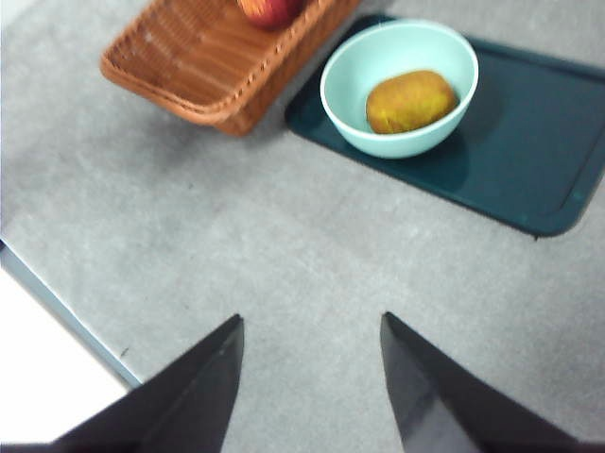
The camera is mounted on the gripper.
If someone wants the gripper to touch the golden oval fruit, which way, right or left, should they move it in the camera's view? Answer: Right
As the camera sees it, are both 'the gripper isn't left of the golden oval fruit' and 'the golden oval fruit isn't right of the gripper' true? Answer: No
